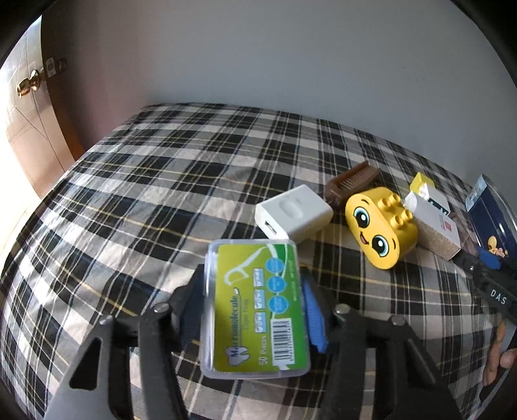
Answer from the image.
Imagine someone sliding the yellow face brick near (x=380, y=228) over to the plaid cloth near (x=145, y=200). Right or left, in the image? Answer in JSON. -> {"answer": "left"}
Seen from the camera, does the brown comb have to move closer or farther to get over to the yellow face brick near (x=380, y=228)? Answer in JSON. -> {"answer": "closer"}
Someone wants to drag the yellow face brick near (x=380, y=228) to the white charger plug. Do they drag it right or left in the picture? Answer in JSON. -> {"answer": "left"}
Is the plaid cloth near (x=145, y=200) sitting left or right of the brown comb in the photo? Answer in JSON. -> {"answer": "left"}
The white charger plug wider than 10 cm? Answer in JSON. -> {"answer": false}
